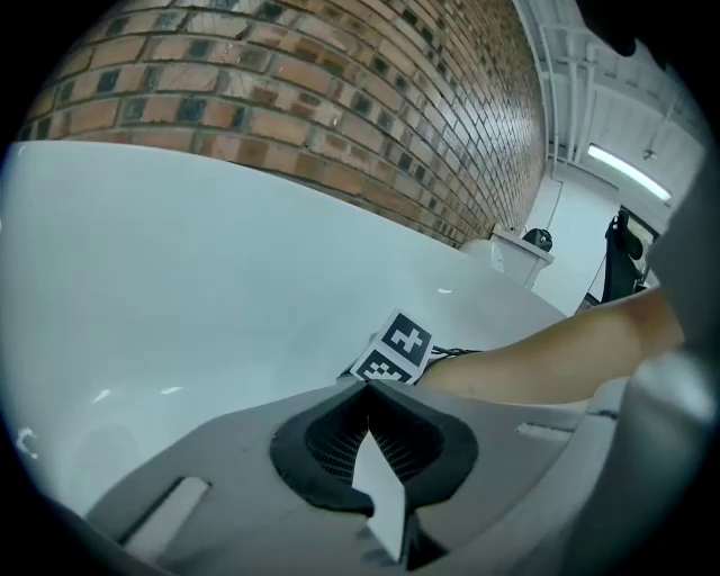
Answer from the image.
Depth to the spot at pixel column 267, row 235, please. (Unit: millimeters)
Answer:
Looks like 261 millimeters.
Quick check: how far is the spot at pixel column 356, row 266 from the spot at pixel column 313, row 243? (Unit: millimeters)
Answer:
I get 113 millimeters.
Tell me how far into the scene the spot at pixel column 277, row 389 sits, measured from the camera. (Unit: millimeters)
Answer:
Approximately 309 millimeters.
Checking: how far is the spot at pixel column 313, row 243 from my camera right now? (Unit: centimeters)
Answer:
Roughly 32.3 centimeters.
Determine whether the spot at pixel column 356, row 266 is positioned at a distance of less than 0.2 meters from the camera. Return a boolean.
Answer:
false
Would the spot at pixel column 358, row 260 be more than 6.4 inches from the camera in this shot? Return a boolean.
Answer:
true
